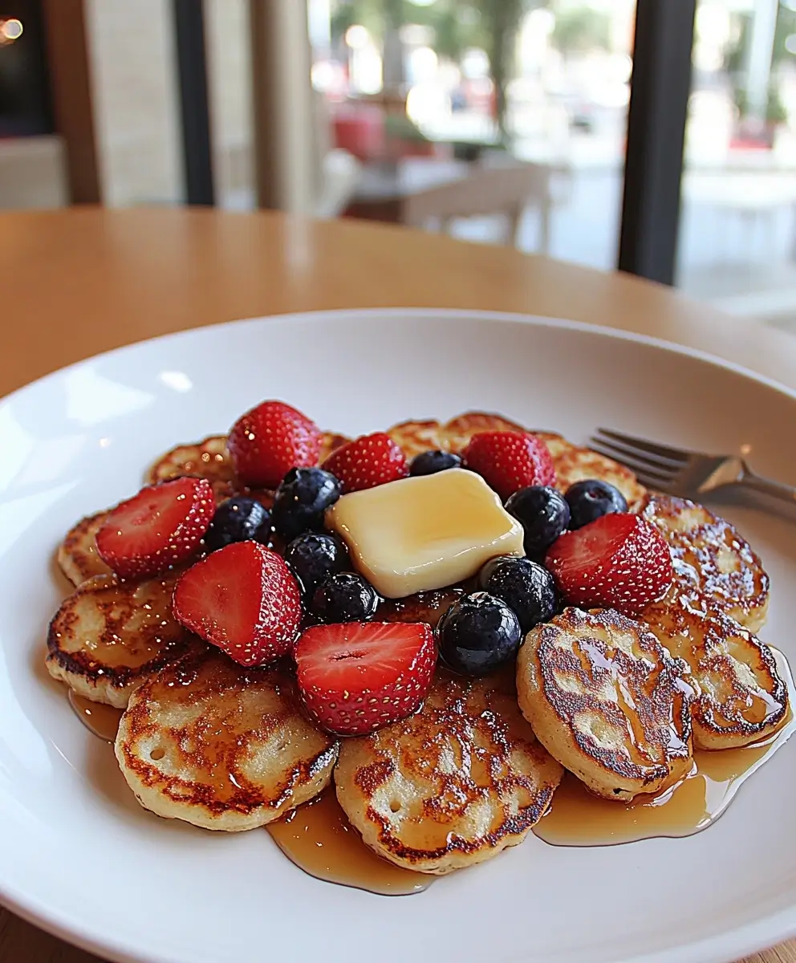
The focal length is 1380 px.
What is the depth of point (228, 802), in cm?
26.1
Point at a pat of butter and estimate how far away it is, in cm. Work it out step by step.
Position in the image: (424, 530)
Endpoints: (330, 528), (519, 524)
Span in the image = √((519 - 330)² + (528 - 524)²) = 189 px
True span ≈ 4.3 cm
Depth = focal length × true span / span in the image = 1380 × 4.3 / 189 = 31.4 cm
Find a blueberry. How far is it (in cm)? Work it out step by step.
Position in the image: (477, 634)
Endpoints: (442, 658), (512, 611)
Span in the image = √((512 - 442)² + (658 - 611)²) = 84 px
True span ≈ 1.7 cm
Depth = focal length × true span / span in the image = 1380 × 1.7 / 84 = 27.9 cm
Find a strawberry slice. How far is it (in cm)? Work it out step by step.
Position in the image: (364, 673)
Endpoints: (299, 688), (436, 656)
Span in the image = √((436 - 299)² + (688 - 656)²) = 141 px
True span ≈ 2.8 cm
Depth = focal length × true span / span in the image = 1380 × 2.8 / 141 = 27.4 cm
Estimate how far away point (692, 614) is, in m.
0.31
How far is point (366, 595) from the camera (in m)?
0.30
